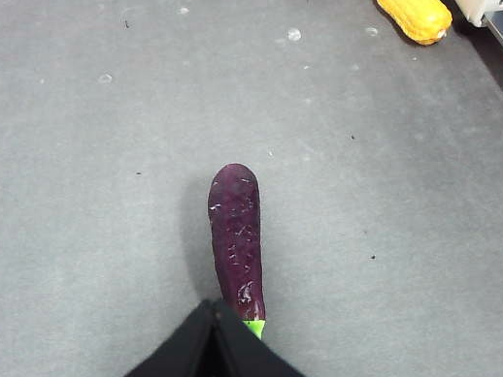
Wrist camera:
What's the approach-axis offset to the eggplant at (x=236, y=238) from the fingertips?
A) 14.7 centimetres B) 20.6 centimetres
B)
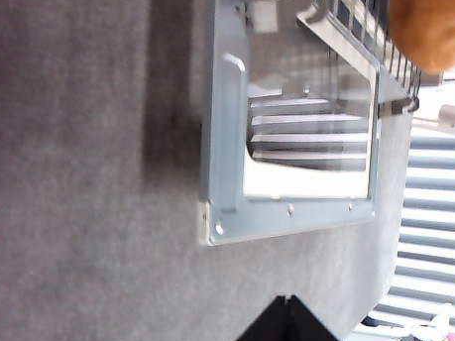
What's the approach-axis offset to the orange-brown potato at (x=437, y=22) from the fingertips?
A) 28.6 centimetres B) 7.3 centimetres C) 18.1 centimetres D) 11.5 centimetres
C)
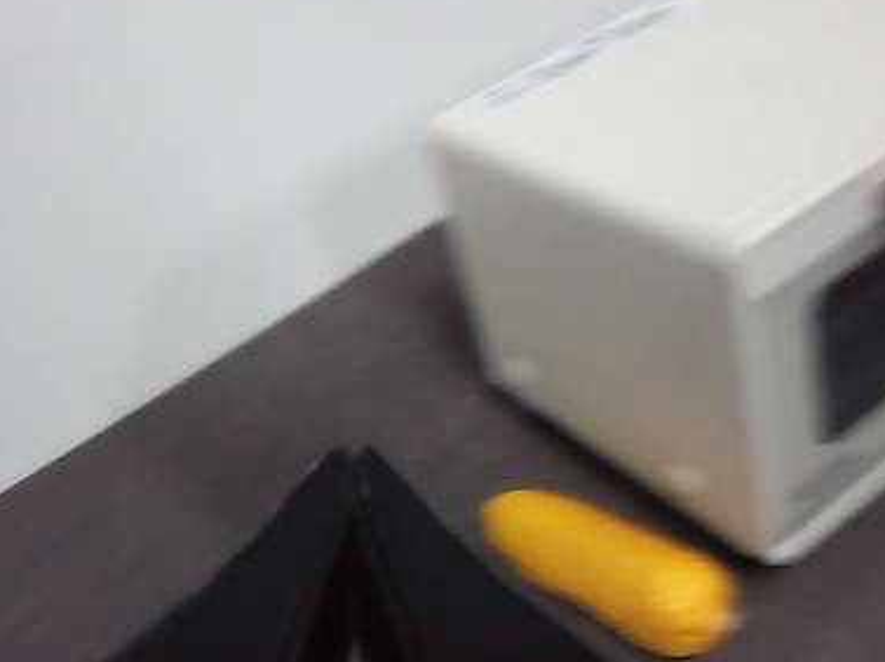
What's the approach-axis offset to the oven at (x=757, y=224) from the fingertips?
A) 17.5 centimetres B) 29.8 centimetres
B)
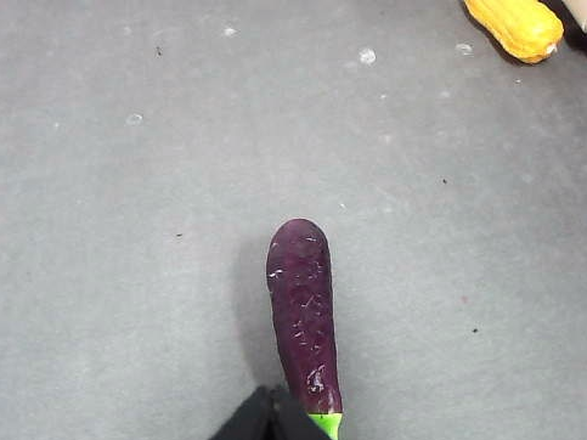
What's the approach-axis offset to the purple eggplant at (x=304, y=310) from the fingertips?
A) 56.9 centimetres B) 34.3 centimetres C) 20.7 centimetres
C)
